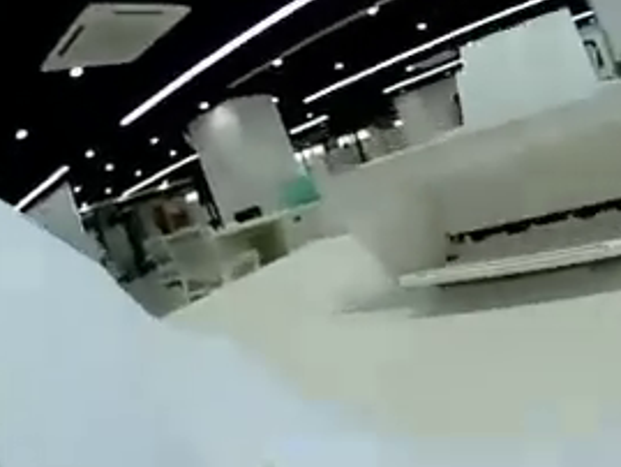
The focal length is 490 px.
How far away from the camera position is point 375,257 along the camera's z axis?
1.893 ft

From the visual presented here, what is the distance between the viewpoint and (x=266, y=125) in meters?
6.107

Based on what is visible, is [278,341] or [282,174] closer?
[278,341]

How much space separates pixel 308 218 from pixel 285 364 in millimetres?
3468

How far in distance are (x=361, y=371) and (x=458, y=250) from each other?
0.249 meters

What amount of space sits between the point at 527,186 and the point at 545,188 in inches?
0.82

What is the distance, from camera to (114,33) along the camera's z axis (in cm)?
319.2

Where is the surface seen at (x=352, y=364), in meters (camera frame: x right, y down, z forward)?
(0.037, 0.106, 0.391)

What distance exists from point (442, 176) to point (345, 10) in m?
5.461

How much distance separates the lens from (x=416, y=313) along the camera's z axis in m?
0.469

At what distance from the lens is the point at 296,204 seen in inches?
181.43

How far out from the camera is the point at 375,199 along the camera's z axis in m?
0.519

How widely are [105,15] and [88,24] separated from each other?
14.4cm

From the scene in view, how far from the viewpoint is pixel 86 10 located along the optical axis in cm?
272.5

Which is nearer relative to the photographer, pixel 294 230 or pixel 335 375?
pixel 335 375

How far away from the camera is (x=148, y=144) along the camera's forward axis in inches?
215.27

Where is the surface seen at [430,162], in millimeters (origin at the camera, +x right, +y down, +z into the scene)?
(119, -68, 462)

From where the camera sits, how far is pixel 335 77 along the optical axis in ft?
20.203

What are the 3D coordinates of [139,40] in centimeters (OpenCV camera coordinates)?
(-128.8, -156.8, 350.1)

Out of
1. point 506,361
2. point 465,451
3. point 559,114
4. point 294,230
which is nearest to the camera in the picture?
point 465,451

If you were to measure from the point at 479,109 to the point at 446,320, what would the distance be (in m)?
0.412

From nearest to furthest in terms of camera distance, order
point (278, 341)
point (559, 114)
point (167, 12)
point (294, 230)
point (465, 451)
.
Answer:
point (465, 451) → point (559, 114) → point (278, 341) → point (167, 12) → point (294, 230)

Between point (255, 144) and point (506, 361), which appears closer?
point (506, 361)
